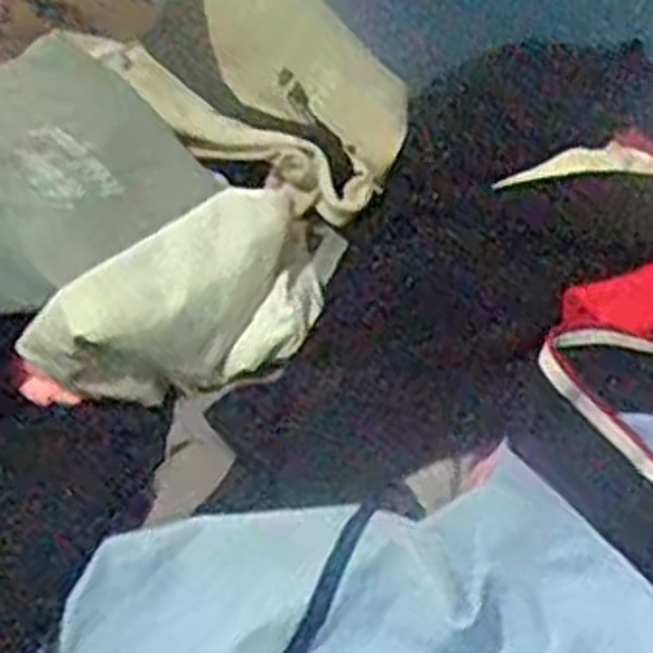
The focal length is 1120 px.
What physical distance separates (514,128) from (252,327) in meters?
0.222

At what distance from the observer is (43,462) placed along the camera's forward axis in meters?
0.788

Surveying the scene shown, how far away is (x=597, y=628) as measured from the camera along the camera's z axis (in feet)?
1.735

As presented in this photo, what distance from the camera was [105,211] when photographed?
0.741 meters

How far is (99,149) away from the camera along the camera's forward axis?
74.2cm

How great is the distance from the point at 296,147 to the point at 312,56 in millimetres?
87

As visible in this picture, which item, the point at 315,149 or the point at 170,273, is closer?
the point at 170,273

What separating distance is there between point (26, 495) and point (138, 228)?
200mm

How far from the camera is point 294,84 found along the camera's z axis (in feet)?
2.663

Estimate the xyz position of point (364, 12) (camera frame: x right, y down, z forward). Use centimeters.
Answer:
(2.7, -22.5, 78.7)

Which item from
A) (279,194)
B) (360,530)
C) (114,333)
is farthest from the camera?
(279,194)

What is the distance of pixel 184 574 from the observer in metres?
0.609

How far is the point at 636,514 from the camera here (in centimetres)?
54.0

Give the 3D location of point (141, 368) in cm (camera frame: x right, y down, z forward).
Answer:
(-11.5, 2.5, 71.6)

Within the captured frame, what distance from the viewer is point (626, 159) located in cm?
67.7

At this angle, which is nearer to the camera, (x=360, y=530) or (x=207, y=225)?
(x=360, y=530)

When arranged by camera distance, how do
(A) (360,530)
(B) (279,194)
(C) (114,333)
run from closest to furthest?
(A) (360,530)
(C) (114,333)
(B) (279,194)

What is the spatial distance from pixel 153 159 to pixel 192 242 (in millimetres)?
82

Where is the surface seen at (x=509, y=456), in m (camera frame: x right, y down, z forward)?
(0.091, 0.064, 0.556)

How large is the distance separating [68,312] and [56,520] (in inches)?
7.87

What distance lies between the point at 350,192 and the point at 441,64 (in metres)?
0.109

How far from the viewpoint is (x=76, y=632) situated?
604mm

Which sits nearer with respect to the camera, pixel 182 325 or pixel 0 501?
pixel 182 325
